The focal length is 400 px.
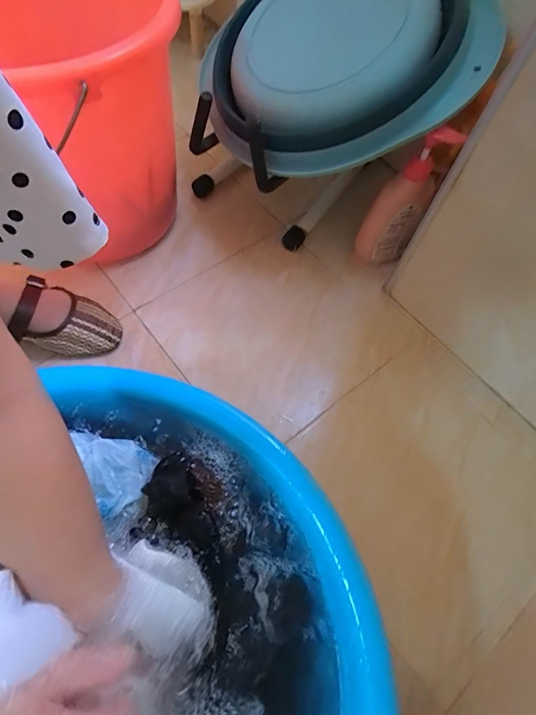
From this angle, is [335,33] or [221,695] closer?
[221,695]

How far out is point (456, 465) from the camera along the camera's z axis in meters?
0.54

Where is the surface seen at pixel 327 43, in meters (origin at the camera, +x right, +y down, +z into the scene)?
(0.127, -0.675, 0.852)

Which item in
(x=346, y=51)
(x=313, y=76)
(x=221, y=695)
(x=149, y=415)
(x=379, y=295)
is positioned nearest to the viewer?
(x=221, y=695)

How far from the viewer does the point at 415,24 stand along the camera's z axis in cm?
46.3

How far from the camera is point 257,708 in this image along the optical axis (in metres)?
0.29

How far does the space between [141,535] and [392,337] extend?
0.43 metres

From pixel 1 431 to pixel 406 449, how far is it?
0.48m

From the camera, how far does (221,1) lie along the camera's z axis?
0.87 meters

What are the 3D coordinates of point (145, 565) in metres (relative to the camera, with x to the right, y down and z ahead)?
(-0.100, 0.170, 0.324)

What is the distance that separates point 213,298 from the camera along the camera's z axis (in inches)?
25.07

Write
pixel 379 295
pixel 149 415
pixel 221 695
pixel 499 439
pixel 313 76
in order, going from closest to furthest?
pixel 221 695
pixel 149 415
pixel 499 439
pixel 379 295
pixel 313 76

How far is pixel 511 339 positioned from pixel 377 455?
9.39 inches

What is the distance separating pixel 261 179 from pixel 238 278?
0.16 metres

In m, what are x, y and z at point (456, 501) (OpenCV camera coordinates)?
(0.246, 0.188, 0.517)

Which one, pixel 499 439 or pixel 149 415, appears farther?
pixel 499 439

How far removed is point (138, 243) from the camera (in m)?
0.60

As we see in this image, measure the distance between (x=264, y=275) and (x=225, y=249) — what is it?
87 millimetres

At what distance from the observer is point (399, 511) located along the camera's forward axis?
51.2 centimetres

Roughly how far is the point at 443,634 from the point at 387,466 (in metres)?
0.19

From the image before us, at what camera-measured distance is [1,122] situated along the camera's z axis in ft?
0.87

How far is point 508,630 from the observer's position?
449 millimetres

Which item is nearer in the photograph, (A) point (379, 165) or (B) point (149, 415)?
(B) point (149, 415)
